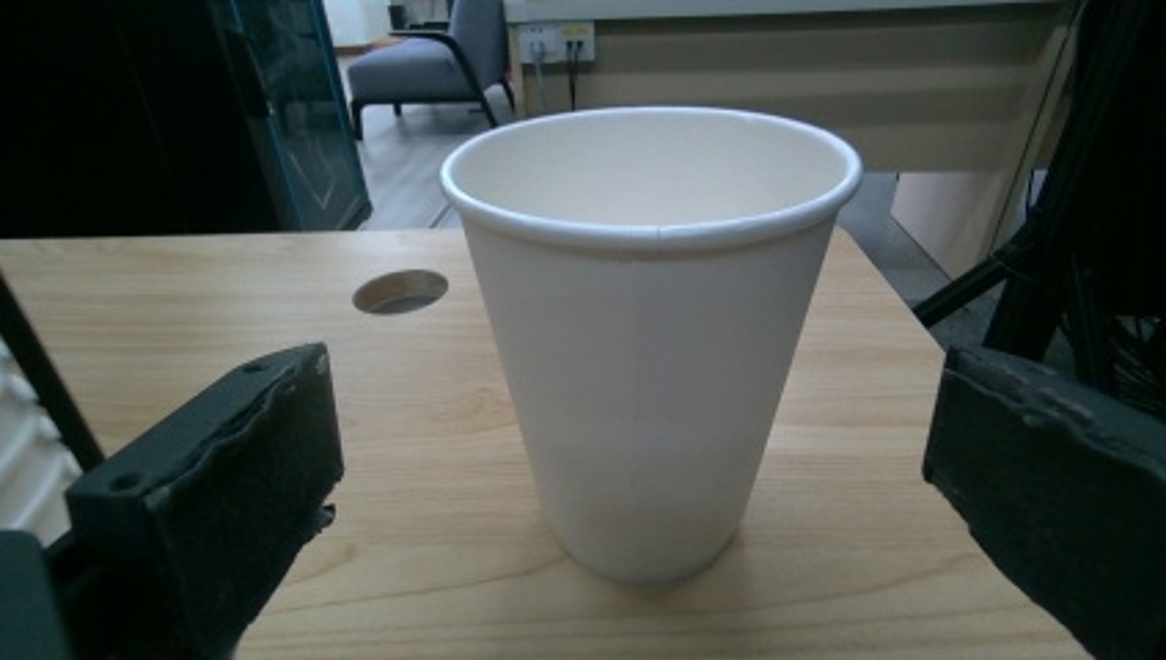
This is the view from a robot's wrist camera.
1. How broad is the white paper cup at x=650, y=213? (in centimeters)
approximately 7.0 cm
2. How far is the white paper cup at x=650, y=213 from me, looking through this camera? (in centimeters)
approximately 16.8 cm
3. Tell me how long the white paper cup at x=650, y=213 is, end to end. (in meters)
approximately 0.112 m
